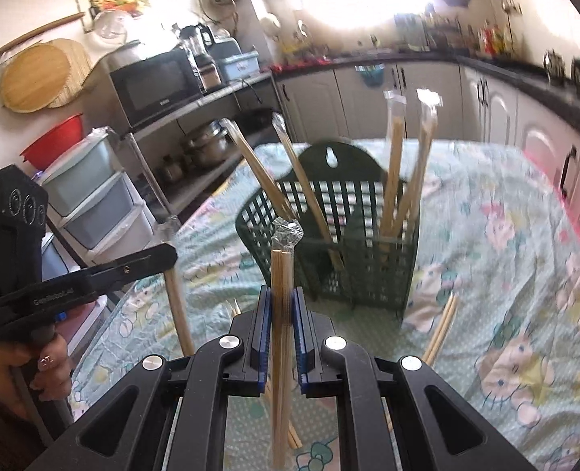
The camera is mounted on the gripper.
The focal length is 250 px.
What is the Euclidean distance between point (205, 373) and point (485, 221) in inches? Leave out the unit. 15.3
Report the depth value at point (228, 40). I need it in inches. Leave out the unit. 50.6
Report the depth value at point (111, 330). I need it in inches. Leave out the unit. 12.7
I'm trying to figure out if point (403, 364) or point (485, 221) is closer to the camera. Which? point (403, 364)
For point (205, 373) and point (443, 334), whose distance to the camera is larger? point (443, 334)
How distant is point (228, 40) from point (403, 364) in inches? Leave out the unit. 74.9
